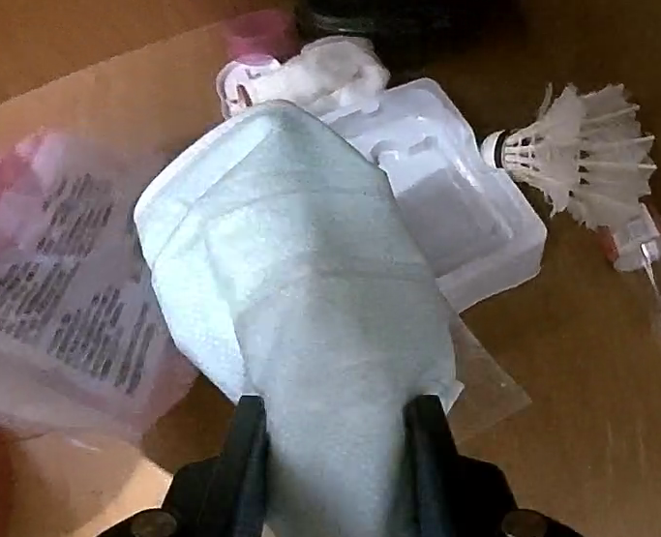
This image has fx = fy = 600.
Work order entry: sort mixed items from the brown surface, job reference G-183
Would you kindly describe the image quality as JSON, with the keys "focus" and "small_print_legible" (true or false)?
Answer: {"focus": "somewhat soft", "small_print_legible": false}
camera to the spot located at x=332, y=71 distance pls
Answer: Its depth is about 310 mm.
I'm wondering how far the spot at pixel x=253, y=10 is from the white shuttlecock located at x=585, y=163.
Answer: Straight line: 251 mm.
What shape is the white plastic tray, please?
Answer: Roughly rectangular, with rounded corners
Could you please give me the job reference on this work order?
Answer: G-183
What's the z-distance of the spot at pixel x=391, y=245 from the camera?
Answer: The spot at pixel x=391, y=245 sits about 147 mm away.
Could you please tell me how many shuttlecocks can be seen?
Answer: There is one shuttlecock.
